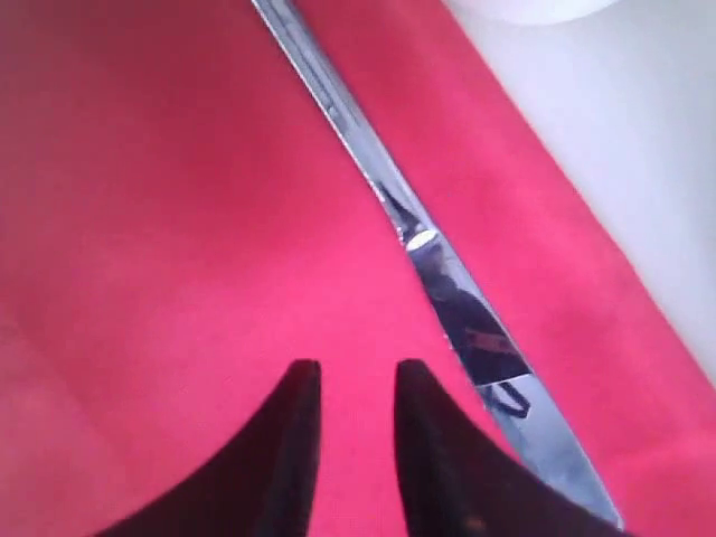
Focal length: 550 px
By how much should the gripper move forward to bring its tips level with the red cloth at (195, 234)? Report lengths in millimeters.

About 50 mm.

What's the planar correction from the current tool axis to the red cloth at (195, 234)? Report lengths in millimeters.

47 mm to the left, 21 mm up.

